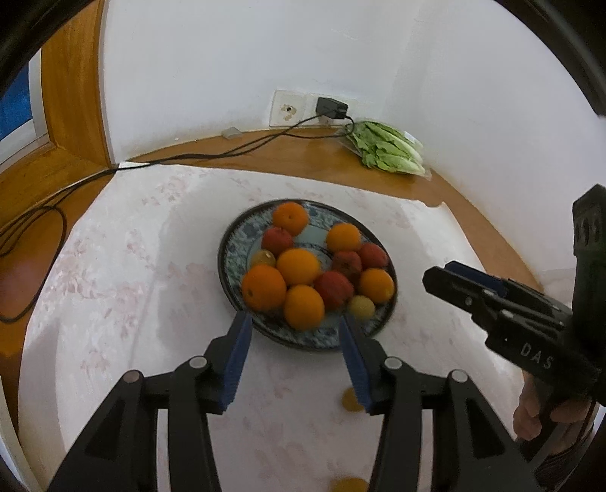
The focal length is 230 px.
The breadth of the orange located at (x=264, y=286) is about 0.033 metres.
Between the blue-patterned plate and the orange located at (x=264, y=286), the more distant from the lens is the blue-patterned plate.
